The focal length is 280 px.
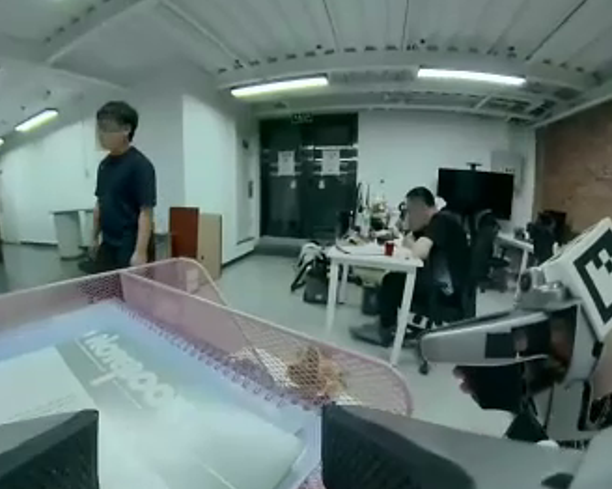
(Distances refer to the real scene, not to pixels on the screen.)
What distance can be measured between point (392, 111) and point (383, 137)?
0.484 metres

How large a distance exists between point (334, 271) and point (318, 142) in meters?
3.806

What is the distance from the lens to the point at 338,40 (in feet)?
9.731

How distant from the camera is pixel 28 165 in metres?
3.415

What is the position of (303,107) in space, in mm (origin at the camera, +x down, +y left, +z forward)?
(-2302, -38, 4663)

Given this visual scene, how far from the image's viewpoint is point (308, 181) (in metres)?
5.345

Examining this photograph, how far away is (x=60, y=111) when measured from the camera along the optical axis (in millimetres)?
3171

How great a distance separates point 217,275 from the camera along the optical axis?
365.0 cm

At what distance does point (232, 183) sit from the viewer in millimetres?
4284

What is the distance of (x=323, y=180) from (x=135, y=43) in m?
3.726

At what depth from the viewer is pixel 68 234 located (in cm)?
311.7

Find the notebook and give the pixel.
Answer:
(107, 400)

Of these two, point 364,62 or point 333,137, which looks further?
point 333,137

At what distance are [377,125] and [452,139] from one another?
1272mm

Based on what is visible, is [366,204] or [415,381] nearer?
[415,381]

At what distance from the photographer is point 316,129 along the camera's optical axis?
5.157 meters

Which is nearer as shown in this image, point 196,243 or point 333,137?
point 196,243

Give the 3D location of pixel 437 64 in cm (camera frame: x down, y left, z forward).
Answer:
(-205.8, -162.0, 309.6)
